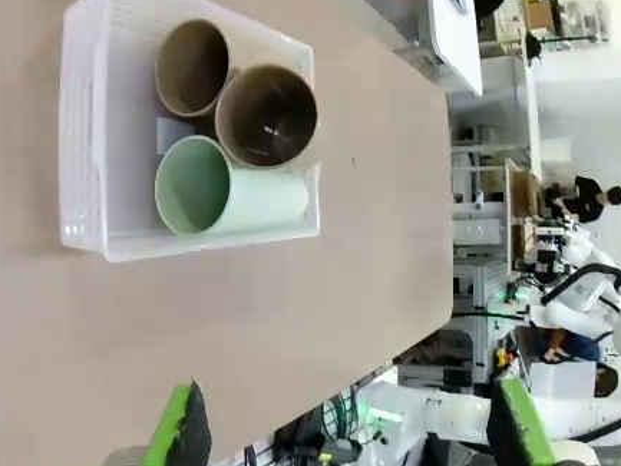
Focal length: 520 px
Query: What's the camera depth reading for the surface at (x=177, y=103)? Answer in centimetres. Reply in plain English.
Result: In this image, the depth of the surface at (x=177, y=103) is roughly 46 cm.
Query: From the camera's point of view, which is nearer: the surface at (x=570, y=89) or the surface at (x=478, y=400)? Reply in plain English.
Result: When the surface at (x=570, y=89) and the surface at (x=478, y=400) are compared by distance to the camera, the closer is the surface at (x=478, y=400).
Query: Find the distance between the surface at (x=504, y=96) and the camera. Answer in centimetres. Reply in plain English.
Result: The camera's distance to the surface at (x=504, y=96) comes out to 400 cm.
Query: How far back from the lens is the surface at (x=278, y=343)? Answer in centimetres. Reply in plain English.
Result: Looking through the camera, the surface at (x=278, y=343) is about 63 cm away.
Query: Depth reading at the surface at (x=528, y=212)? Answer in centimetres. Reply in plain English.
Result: Measured from the camera, the surface at (x=528, y=212) is 255 cm away.
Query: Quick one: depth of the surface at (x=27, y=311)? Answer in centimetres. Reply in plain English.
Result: The surface at (x=27, y=311) sits 35 cm from the camera.
